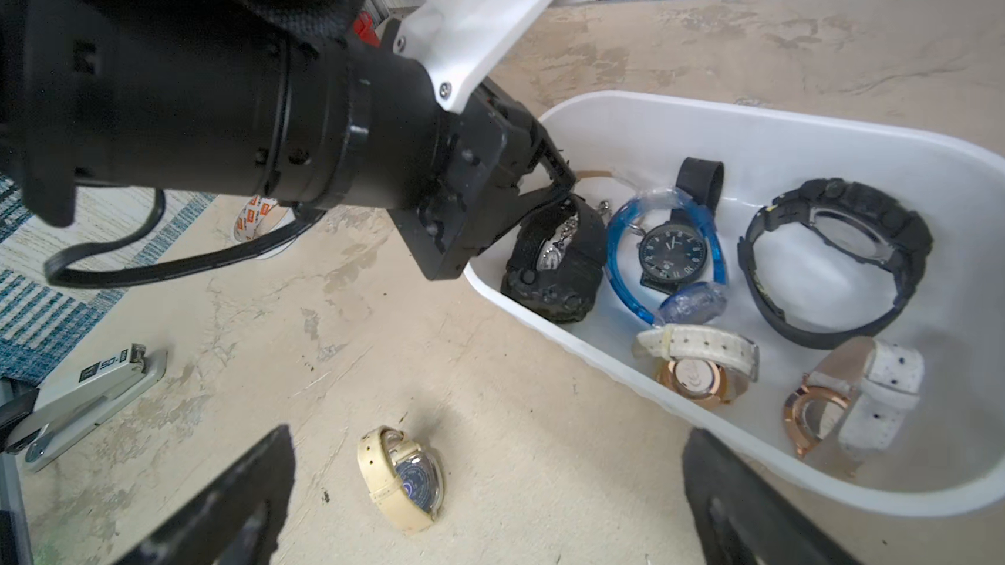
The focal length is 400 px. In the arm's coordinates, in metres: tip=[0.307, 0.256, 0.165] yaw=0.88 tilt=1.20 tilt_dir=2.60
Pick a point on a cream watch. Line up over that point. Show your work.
Cream watch: at (728, 354)
Going straight down, the gripper lands at: (596, 533)
Gap right in the image: about 0.076 m
Gap up in the image: about 0.051 m
Image right, in the arm's axes = (cos(yaw), sin(yaw)) = (cos(0.88), sin(0.88)) = (0.637, 0.771)
Image up, in the arm's axes = (-sin(yaw), cos(yaw)) = (-0.771, 0.637)
Move = gap right * image right + gap up * image up = 0.076 * (0.637, 0.771) + 0.051 * (-0.771, 0.637) = (0.009, 0.091) m
Goal = tip + move = (0.307, 0.256) + (0.009, 0.091) = (0.316, 0.347) m
Length of the move = sqrt(0.009^2 + 0.091^2) = 0.091 m
Lined up already (within 0.02 m)? 0.091 >= 0.02, so no
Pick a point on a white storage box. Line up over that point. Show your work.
White storage box: at (940, 469)
Going straight down, the gripper lands at: (596, 533)
Gap right in the image: about 0.152 m
Gap up in the image: about 0.017 m
Image right, in the arm's axes = (cos(yaw), sin(yaw)) = (cos(0.88), sin(0.88)) = (0.637, 0.771)
Image up, in the arm's axes = (-sin(yaw), cos(yaw)) = (-0.771, 0.637)
Move = gap right * image right + gap up * image up = 0.152 * (0.637, 0.771) + 0.017 * (-0.771, 0.637) = (0.084, 0.128) m
Goal = tip + move = (0.307, 0.256) + (0.084, 0.128) = (0.391, 0.384) m
Length of the move = sqrt(0.084^2 + 0.128^2) = 0.153 m
Lined up already (within 0.02 m)? 0.153 >= 0.02, so no
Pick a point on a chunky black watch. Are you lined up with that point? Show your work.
Chunky black watch: at (862, 222)
Going straight down, the gripper lands at: (596, 533)
Gap right in the image: about 0.155 m
Gap up in the image: about 0.106 m
Image right, in the arm's axes = (cos(yaw), sin(yaw)) = (cos(0.88), sin(0.88)) = (0.637, 0.771)
Image up, in the arm's axes = (-sin(yaw), cos(yaw)) = (-0.771, 0.637)
Move = gap right * image right + gap up * image up = 0.155 * (0.637, 0.771) + 0.106 * (-0.771, 0.637) = (0.017, 0.187) m
Goal = tip + move = (0.307, 0.256) + (0.017, 0.187) = (0.324, 0.443) m
Length of the move = sqrt(0.017^2 + 0.187^2) = 0.188 m
Lined up (within 0.02 m)? 0.188 >= 0.02, so no
